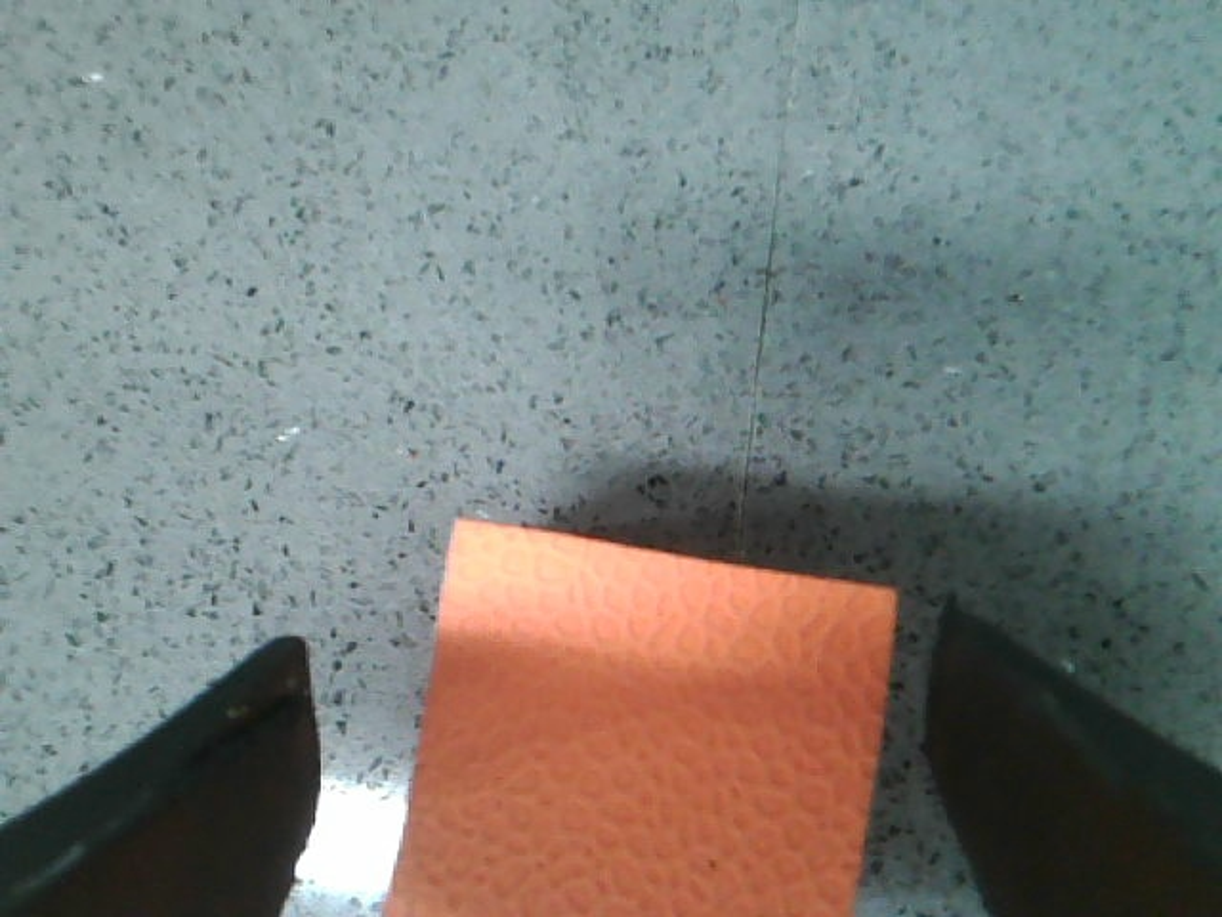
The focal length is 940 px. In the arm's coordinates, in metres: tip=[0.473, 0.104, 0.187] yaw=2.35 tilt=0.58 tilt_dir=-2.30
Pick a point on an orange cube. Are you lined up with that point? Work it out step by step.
Orange cube: at (650, 734)
Going straight down, the gripper lands at: (631, 691)
Offset right in the picture ~ 0.001 m
Offset up in the picture ~ -0.006 m
Picture right, in the arm's axes = (cos(yaw), sin(yaw)) = (cos(2.35), sin(2.35)) = (-0.703, 0.711)
Picture up, in the arm's axes = (-sin(yaw), cos(yaw)) = (-0.711, -0.703)
Move = offset right * picture right + offset up * picture up = 0.001 * (-0.703, 0.711) + (-0.006) * (-0.711, -0.703) = (0.004, 0.005) m
Goal = tip + move = (0.473, 0.104) + (0.004, 0.005) = (0.477, 0.109) m
Distance to move = sqrt(0.004**2 + 0.005**2) = 0.006 m
Lined up (within 0.02 m)? 0.006 < 0.02, so yes
